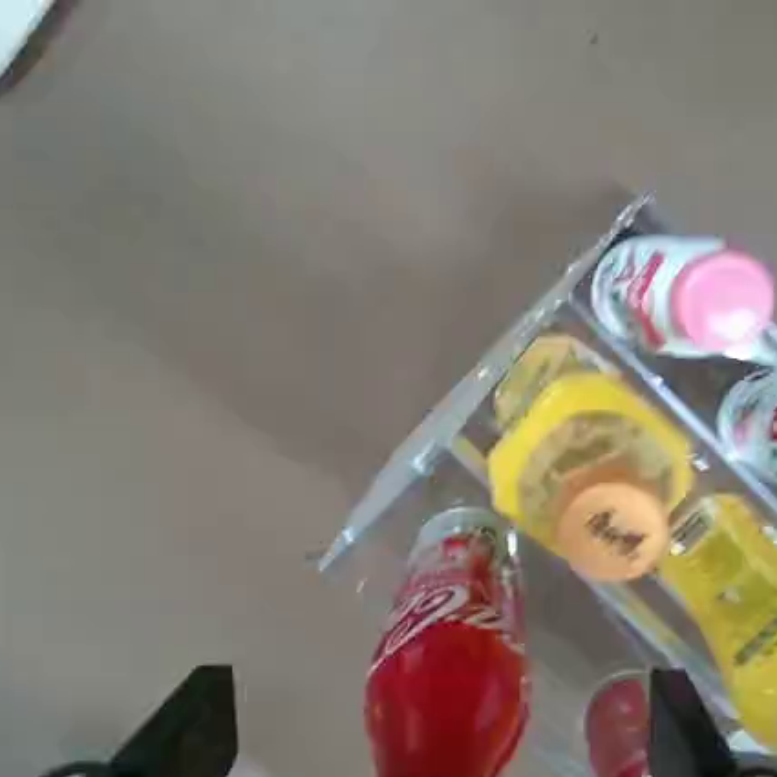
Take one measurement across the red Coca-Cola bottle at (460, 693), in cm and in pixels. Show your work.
True size: about 4.0 cm
Opposite edges: (366, 691), (527, 696)
Size in pixels = sqrt((527 - 366)^2 + (696 - 691)^2) = 161 px
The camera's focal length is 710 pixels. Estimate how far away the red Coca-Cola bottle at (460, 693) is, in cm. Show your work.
Depth = focal length * true size / size in pixels = 710 * 4.0 / 161 = 17.6 cm
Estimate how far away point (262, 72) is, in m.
0.452
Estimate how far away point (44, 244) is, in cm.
48.3
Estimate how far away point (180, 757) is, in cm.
11.6
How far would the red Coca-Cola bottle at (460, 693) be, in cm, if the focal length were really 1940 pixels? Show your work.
Depth = focal length * true size / size in pixels = 1940 * 4.0 / 161 = 48.2 cm
